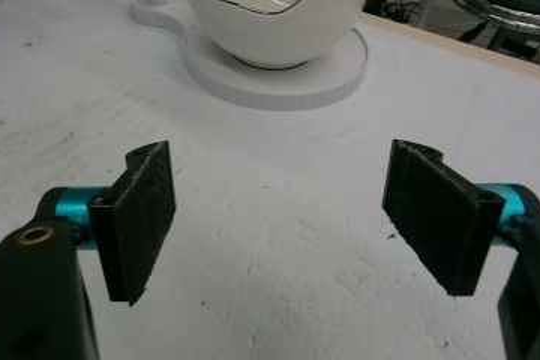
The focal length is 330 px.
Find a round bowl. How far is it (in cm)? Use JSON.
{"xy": [276, 33], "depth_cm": 21.6}
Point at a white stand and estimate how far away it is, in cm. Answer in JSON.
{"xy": [308, 86], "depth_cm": 25.4}
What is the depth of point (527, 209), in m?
0.079
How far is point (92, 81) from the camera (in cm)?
27.0
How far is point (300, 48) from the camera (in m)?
0.232
